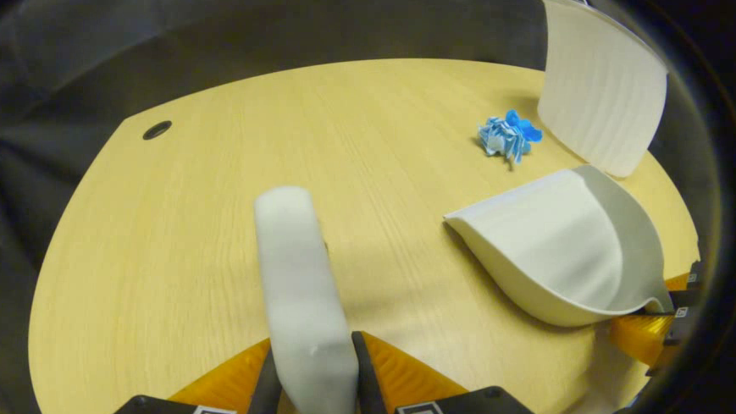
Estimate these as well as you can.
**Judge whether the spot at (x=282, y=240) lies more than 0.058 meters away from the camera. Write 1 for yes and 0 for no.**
1

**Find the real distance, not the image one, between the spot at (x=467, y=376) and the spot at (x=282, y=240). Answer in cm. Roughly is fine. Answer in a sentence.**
The spot at (x=467, y=376) and the spot at (x=282, y=240) sit about 16 centimeters from each other.

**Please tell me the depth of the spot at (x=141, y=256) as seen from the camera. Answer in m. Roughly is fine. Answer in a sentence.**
Along the camera's viewing axis, the spot at (x=141, y=256) is 0.19 meters out.

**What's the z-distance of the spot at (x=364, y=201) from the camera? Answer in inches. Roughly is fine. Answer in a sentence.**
In camera coordinates, the spot at (x=364, y=201) has a depth of 9 inches.

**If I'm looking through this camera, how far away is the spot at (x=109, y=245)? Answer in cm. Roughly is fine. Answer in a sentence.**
Along the camera's viewing axis, the spot at (x=109, y=245) is 19 centimeters out.

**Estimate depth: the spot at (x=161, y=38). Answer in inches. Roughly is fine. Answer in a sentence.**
From where the picture was taken, the spot at (x=161, y=38) is about 11 inches away.

